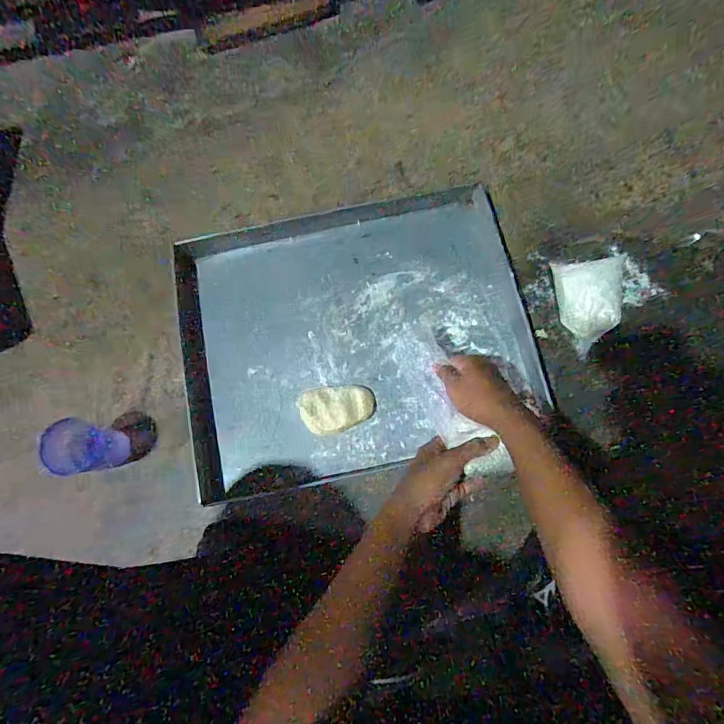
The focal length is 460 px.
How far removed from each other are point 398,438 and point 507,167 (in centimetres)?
48.6

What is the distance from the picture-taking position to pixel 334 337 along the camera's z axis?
704 mm

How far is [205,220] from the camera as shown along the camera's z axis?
77.0 centimetres

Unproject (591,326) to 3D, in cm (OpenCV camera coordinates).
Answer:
(33.0, -5.2, 65.6)

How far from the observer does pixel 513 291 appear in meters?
0.663

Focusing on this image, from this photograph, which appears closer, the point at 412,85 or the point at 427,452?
the point at 427,452

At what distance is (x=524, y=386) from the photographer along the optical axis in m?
0.655

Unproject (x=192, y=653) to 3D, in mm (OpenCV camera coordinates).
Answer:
(-129, 223, 347)

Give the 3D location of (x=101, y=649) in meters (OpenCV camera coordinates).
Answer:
(-0.186, 0.205, 0.325)

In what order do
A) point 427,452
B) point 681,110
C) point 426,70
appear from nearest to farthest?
point 427,452
point 681,110
point 426,70

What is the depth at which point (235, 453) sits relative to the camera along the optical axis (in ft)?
2.172

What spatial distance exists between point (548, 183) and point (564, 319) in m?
0.233

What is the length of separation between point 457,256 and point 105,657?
2.092ft

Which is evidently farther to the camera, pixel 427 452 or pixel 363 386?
pixel 363 386

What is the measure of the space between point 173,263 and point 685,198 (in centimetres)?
77.6

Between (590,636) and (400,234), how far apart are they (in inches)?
22.69

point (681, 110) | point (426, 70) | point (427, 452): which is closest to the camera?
point (427, 452)

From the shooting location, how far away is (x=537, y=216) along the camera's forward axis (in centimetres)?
73.8

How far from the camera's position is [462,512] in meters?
0.446

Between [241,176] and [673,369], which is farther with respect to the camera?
[241,176]

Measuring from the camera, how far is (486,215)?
0.709 m

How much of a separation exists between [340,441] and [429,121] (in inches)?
22.09

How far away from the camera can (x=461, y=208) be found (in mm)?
724
